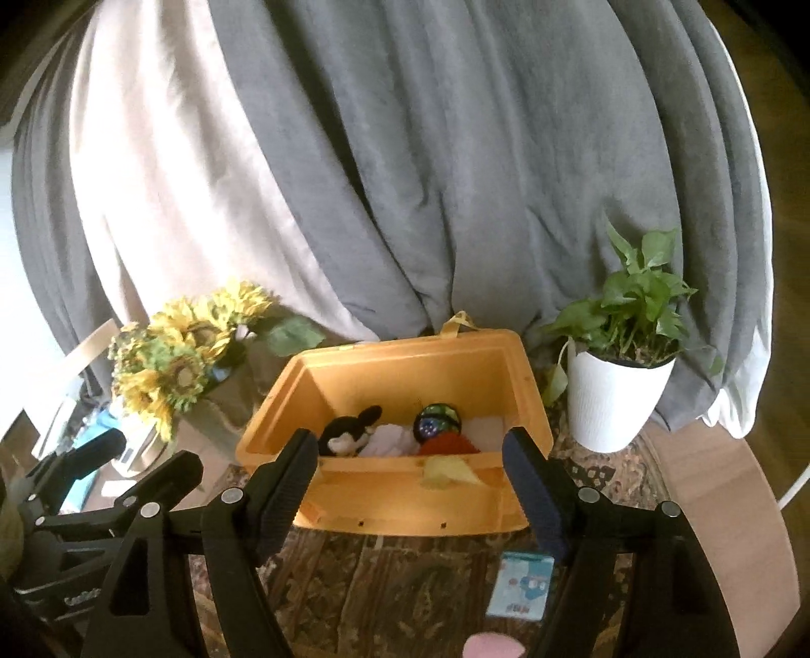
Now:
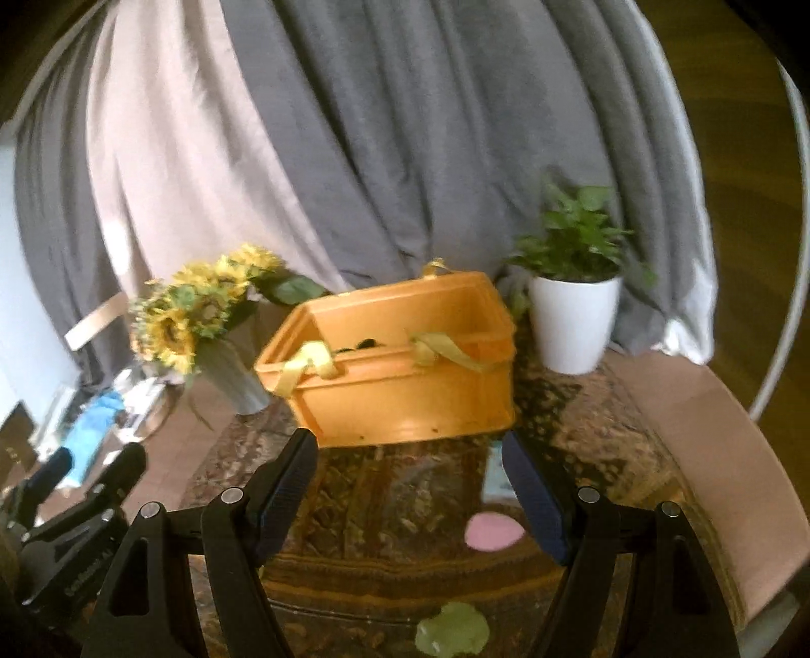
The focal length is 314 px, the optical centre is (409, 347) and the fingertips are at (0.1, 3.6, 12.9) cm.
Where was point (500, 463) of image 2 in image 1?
[511, 581]
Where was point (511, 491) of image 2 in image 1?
[517, 613]
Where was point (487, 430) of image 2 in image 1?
[501, 531]
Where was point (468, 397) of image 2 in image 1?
[482, 492]
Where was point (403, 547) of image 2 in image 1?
[398, 651]
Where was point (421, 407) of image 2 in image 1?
[428, 499]
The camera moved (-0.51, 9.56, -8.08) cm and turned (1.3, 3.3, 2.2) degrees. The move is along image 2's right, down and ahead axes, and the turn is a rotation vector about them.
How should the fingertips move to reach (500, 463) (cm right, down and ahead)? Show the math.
In image 1: (511, 581)
Lens distortion: too large to triangulate
Depth by eye: about 30.0 cm
Right of the camera: about 9.4 cm
Down from the camera: about 12.0 cm
From the fingertips = (right, down, depth) - fingertips = (9.4, 12.0, 30.0) - (0.1, 3.6, 12.9) = (9.3, 8.4, 17.1) cm
Would closing now pinch that exact spot? no
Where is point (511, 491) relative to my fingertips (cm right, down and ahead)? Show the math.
In image 1: (517, 613)
Lens distortion: too large to triangulate
Depth by eye: about 26.9 cm
Right of the camera: about 9.8 cm
Down from the camera: about 13.9 cm
From the fingertips = (right, down, depth) - fingertips = (9.8, 13.9, 26.9) - (0.1, 3.6, 12.9) = (9.7, 10.3, 14.0) cm
Would closing now pinch that exact spot? no
